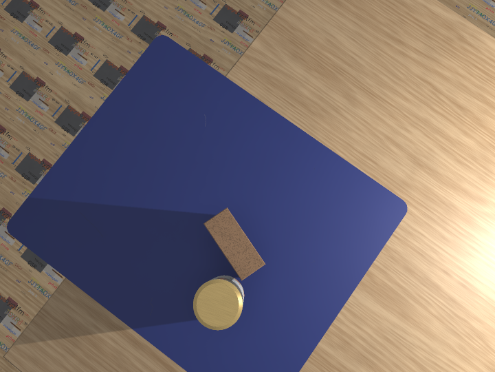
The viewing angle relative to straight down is 9°.
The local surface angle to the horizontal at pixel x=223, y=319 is 0°.
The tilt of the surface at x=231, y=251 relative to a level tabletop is 0°.
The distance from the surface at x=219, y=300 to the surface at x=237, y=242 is 3 in.
